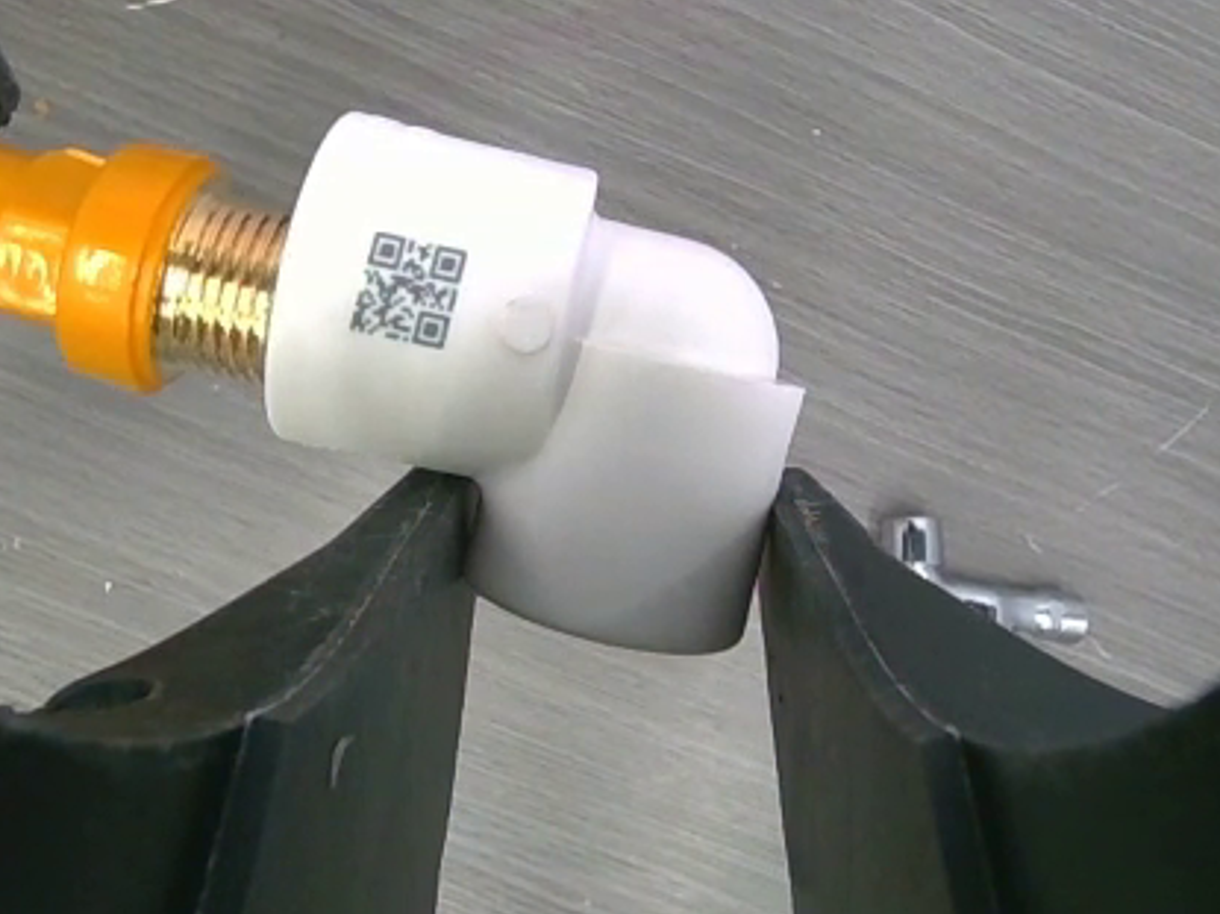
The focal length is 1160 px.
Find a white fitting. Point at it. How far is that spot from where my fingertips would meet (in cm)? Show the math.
Where the fingertips would meet: at (614, 487), depth: about 14.9 cm
White fitting: at (536, 348), depth: about 11.7 cm
Forward = object depth - fingertip depth = 11.7 - 14.9 = -3.2 cm
Right of the fingertips: about -0.7 cm
Down from the fingertips: about -1.8 cm
Total distance = sqrt(forward^2 + right^2 + down^2) = sqrt((-3.2)^2 + (-0.7)^2 + (-1.8)^2) = 3.7 cm
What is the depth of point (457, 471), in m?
0.129
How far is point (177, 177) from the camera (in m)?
0.123
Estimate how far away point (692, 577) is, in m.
0.130
